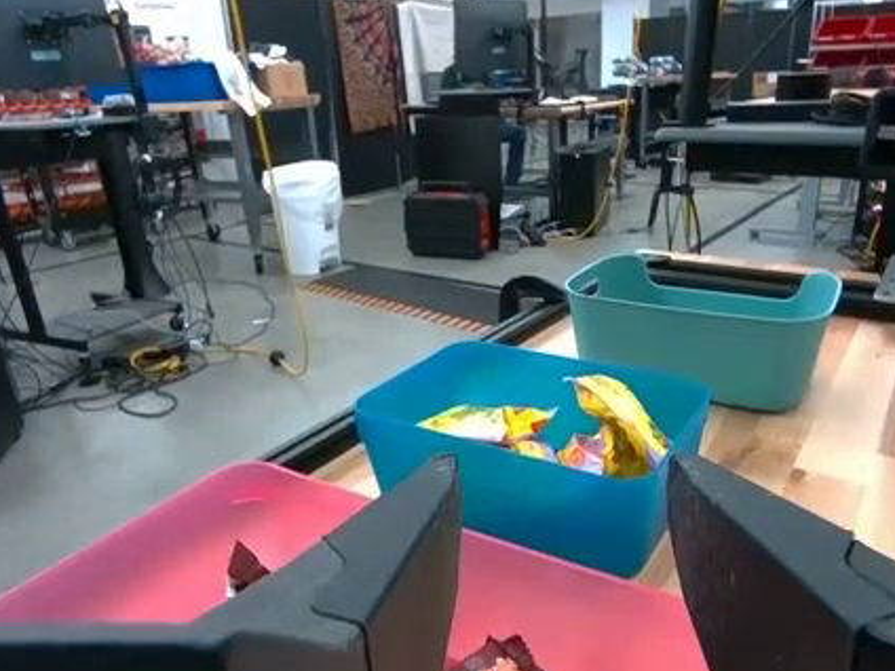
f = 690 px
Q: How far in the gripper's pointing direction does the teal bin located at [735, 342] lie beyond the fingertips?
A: Approximately 36.5 cm
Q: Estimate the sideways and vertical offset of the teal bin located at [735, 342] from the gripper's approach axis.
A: Right: 15.3 cm and down: 9.7 cm
